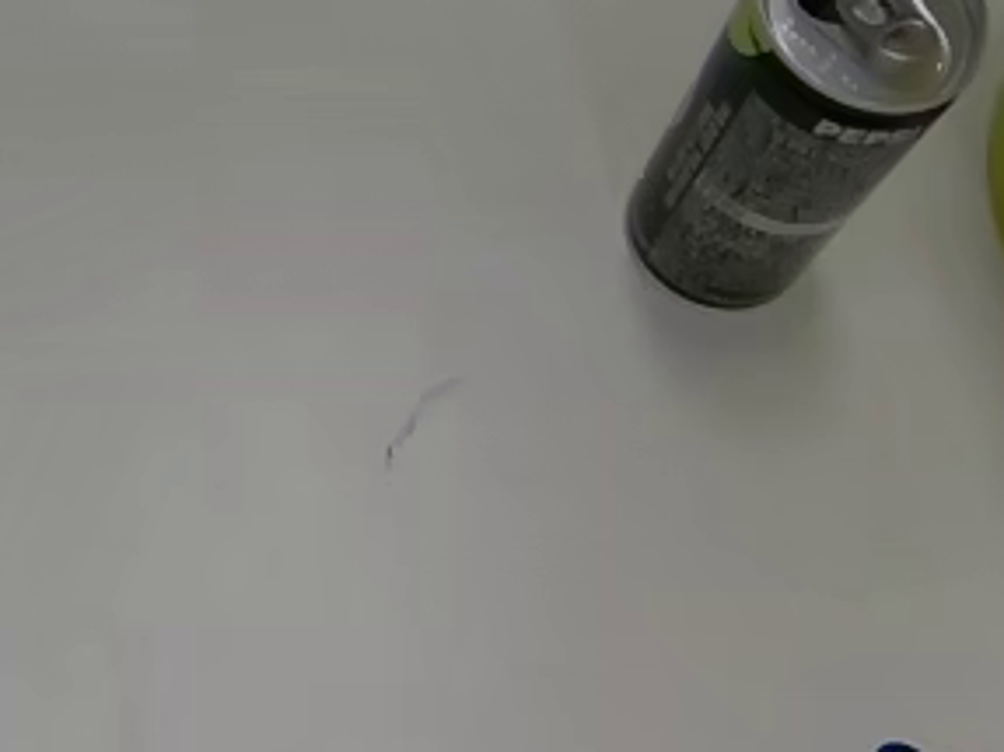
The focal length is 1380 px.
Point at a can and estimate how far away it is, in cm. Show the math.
Pixel: (802, 113)
Edges: (710, 54), (888, 172)
Apparent size = sqrt((888 - 710)**2 + (172 - 54)**2) = 214 px
Actual size ~ 4.8 cm
Distance = focal length * actual size / apparent size = 1380 * 4.8 / 214 = 31.0 cm
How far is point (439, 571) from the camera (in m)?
0.339
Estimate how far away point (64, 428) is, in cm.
33.8
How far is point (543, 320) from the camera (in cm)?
36.8
